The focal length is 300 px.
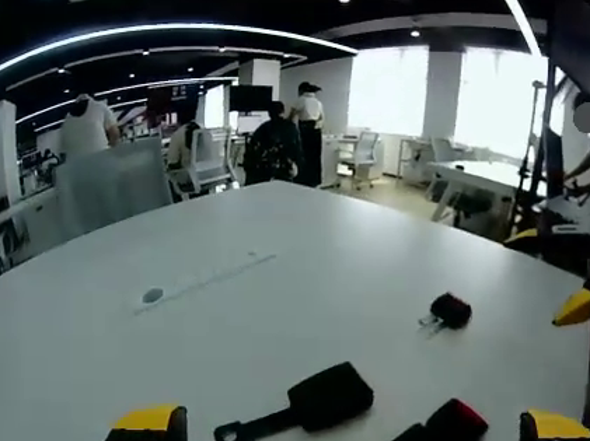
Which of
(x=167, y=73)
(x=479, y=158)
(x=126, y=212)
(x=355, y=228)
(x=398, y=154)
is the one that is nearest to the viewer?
(x=355, y=228)

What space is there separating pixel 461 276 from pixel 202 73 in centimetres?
698.4

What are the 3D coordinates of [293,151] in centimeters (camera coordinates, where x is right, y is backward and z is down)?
(-2.8, -288.6, -67.9)

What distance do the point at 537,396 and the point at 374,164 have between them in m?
3.844

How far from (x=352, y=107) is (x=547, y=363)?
16.435ft

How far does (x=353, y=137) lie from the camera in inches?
157.73

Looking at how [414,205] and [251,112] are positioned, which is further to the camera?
[251,112]

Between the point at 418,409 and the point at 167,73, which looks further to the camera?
the point at 167,73

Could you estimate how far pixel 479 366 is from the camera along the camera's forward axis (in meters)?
0.264

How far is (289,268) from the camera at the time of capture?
51.3 centimetres

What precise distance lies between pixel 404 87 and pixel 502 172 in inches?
110.11

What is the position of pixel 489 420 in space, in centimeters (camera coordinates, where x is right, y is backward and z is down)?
(18.6, -19.3, 19.3)

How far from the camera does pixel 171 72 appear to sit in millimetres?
5570

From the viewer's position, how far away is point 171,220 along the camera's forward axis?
80.8 centimetres

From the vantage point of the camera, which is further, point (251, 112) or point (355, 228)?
point (251, 112)

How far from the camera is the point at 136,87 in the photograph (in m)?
5.344

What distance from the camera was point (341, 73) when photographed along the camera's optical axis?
4.814 metres

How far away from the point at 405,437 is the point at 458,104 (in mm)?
4316

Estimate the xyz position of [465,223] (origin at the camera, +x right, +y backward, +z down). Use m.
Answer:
(1.317, -2.037, -0.015)

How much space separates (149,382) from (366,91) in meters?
4.994

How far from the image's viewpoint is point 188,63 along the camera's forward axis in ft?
17.852

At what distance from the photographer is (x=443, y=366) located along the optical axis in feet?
0.904

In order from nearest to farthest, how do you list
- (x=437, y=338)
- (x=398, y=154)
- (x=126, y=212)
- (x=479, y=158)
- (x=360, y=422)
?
1. (x=360, y=422)
2. (x=437, y=338)
3. (x=126, y=212)
4. (x=479, y=158)
5. (x=398, y=154)
